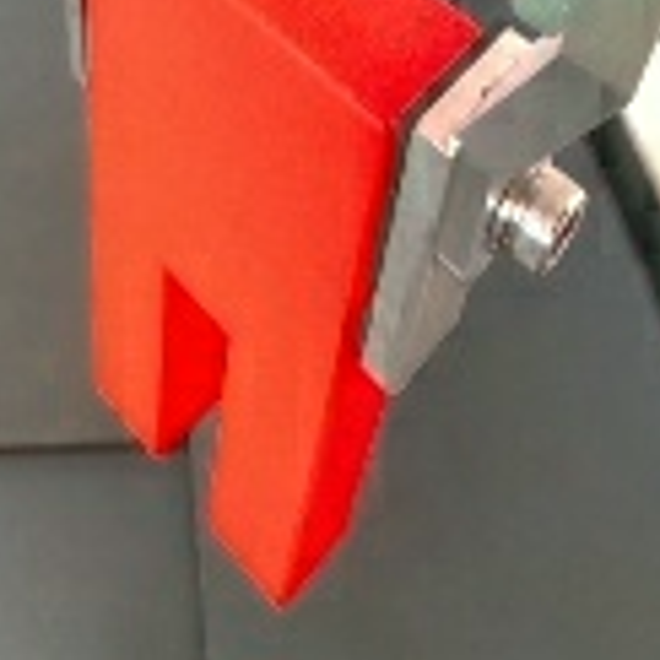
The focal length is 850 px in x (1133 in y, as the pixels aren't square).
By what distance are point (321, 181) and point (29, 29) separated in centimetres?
28.0

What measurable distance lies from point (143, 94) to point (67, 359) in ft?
0.838

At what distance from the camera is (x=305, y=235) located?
132 mm

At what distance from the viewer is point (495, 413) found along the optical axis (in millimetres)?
321

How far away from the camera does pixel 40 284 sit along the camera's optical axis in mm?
373

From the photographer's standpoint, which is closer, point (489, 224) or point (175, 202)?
point (489, 224)

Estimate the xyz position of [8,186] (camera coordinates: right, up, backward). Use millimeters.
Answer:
(-143, 48, -363)

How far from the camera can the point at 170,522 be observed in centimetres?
38.8

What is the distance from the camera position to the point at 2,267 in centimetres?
36.7

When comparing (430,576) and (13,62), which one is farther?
(13,62)

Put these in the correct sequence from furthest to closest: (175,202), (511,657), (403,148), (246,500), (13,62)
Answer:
1. (13,62)
2. (511,657)
3. (246,500)
4. (175,202)
5. (403,148)

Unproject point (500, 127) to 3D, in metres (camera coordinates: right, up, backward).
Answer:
(0.020, 0.018, -0.107)

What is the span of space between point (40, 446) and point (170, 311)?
0.240 metres

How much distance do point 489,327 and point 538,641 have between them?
0.300ft

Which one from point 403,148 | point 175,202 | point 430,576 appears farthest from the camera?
point 430,576

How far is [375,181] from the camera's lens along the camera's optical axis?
0.386ft

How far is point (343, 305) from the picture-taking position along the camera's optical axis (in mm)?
132

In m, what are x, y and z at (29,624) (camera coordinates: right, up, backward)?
(-0.128, -0.095, -0.348)

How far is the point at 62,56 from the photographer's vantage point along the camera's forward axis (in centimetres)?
36.4

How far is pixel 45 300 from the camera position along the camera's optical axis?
0.374m

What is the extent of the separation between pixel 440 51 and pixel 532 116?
0.069 feet

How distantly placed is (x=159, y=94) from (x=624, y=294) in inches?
8.50
